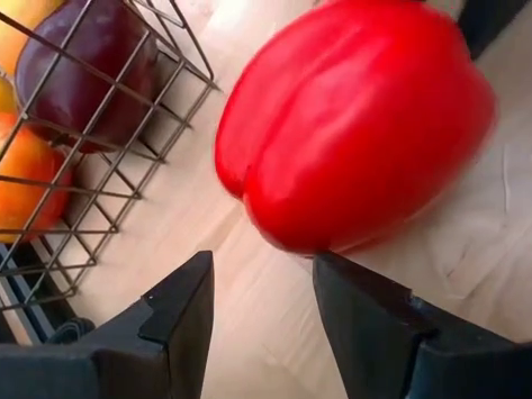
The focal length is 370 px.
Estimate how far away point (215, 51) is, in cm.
20.8
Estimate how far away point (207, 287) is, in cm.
9.5
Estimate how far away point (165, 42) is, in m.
0.192
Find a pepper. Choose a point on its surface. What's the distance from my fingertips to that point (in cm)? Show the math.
Where the fingertips would meet: at (260, 269), depth ≈ 11.0 cm
Pepper: at (360, 116), depth ≈ 9.3 cm
Ahead = object depth − fingertip depth = 9.3 − 11.0 = -1.7 cm
Right of the fingertips ≈ 2.4 cm
Down from the fingertips ≈ -4.2 cm
Distance = √(ahead² + right² + down²) = √((-1.7)² + 2.4² + (-4.2)²) = 5.1 cm
